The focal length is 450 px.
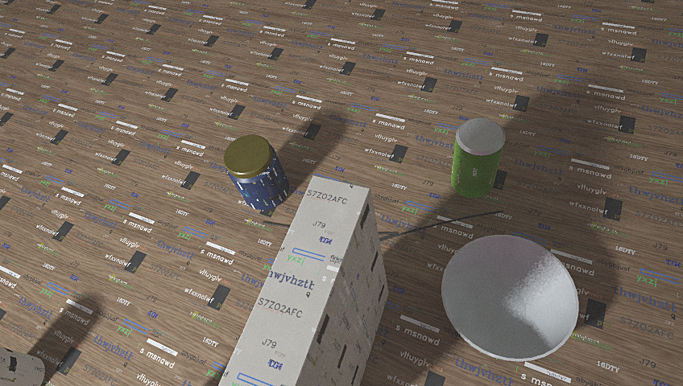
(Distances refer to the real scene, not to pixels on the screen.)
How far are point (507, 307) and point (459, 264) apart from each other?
0.285ft

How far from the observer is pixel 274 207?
0.744 metres

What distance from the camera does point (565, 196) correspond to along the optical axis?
68.5 centimetres

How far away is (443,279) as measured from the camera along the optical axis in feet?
1.912

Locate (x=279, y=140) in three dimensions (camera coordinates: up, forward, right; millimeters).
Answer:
(97, 825, -114)

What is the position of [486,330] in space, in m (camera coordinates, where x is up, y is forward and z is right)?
(-0.182, 0.597, 0.192)

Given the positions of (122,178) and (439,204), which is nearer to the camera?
(439,204)

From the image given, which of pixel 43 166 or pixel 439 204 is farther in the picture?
pixel 43 166

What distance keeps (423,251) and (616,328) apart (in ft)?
0.868

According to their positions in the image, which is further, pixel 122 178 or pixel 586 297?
pixel 122 178

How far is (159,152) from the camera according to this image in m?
0.853

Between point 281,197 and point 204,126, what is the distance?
0.251 m

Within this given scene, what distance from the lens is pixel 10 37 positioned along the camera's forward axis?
3.695 feet

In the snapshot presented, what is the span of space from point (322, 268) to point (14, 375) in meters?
0.515

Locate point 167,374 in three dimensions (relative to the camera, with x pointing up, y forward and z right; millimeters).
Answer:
(-255, 633, -245)

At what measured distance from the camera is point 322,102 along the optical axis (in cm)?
85.8

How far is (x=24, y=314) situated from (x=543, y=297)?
0.782 metres

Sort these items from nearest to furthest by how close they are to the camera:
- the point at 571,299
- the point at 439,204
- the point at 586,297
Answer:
the point at 571,299, the point at 586,297, the point at 439,204

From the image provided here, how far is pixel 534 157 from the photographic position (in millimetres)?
729

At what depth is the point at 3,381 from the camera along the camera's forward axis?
0.589 metres

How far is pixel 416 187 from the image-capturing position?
0.731 meters

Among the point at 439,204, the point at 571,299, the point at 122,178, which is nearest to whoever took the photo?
the point at 571,299

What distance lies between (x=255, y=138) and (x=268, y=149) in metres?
0.033
